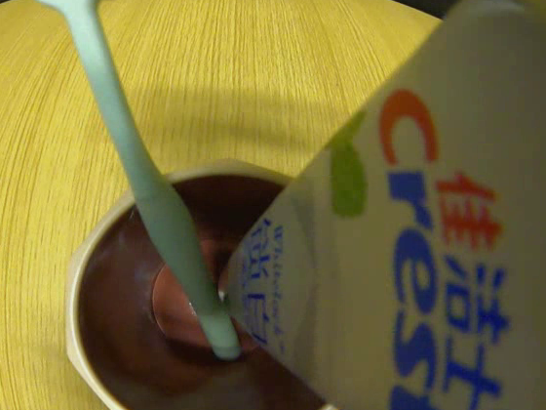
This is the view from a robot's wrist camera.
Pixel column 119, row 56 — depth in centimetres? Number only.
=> 24.4
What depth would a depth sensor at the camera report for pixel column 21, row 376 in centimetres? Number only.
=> 14.6
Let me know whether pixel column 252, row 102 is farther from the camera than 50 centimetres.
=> No.
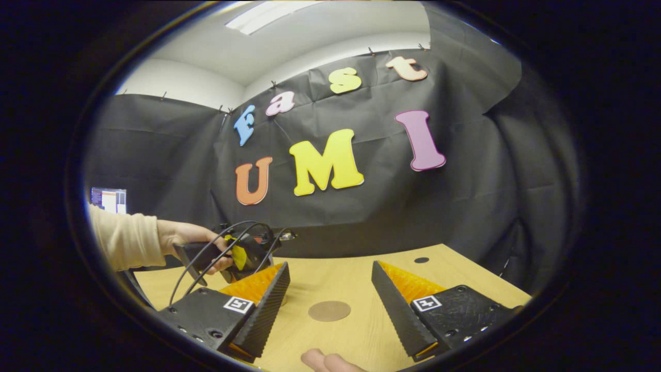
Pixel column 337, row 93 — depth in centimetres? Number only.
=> 85.4
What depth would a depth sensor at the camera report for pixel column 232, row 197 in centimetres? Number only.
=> 100.6
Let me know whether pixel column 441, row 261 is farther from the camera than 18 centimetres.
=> Yes.
